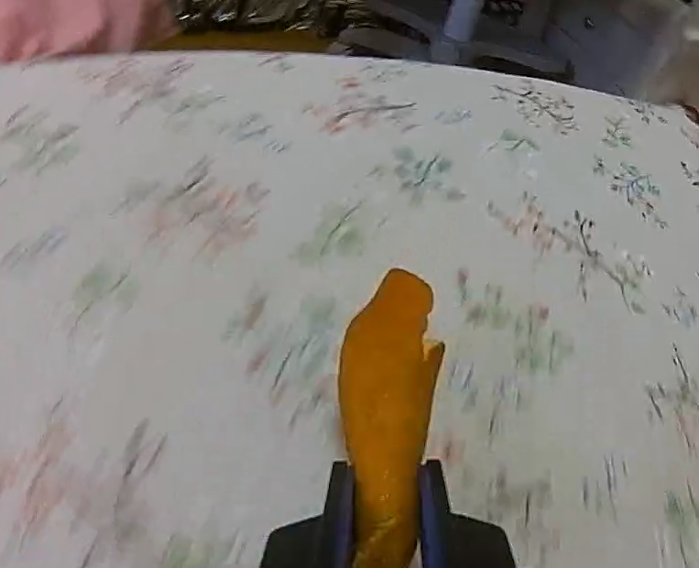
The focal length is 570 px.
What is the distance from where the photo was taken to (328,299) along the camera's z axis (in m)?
0.194

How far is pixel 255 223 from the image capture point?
0.690 feet

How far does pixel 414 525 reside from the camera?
10.1 centimetres

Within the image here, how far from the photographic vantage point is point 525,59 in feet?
3.258

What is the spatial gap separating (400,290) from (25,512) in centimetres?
12.0

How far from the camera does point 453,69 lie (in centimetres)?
32.4

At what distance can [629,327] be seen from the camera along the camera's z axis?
0.216m

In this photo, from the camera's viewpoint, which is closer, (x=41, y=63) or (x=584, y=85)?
(x=41, y=63)

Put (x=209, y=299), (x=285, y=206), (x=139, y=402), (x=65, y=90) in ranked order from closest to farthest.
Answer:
(x=139, y=402) → (x=209, y=299) → (x=285, y=206) → (x=65, y=90)

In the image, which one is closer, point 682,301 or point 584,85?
point 682,301

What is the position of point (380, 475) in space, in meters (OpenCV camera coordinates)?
(0.006, 0.037, 0.106)

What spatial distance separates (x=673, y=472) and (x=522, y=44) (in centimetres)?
103.3

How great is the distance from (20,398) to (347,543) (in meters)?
0.116

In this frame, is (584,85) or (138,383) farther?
(584,85)

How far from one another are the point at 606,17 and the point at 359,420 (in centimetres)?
107.5

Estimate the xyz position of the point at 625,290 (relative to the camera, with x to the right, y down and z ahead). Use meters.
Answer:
(0.122, 0.001, 0.230)

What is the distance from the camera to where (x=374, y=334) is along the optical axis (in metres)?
0.135

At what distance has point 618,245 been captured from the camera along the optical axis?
24.9cm

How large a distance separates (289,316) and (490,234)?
98mm

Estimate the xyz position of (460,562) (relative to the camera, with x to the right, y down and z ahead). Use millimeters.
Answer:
(17, 43, 78)

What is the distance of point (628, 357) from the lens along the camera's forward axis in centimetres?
20.4

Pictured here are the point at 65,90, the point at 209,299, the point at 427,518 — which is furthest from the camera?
the point at 65,90

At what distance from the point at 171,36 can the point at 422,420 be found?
60.7 centimetres
